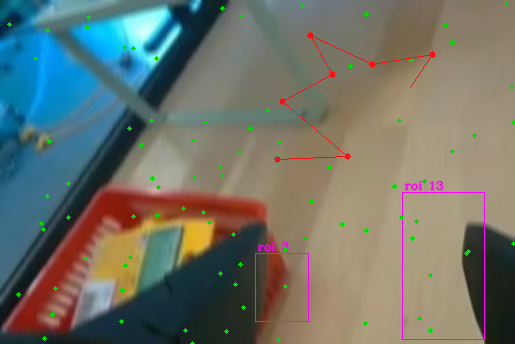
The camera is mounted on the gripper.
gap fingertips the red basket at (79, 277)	0.259 m
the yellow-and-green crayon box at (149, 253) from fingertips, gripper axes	left by 0.107 m, down by 0.078 m, forward by 0.126 m
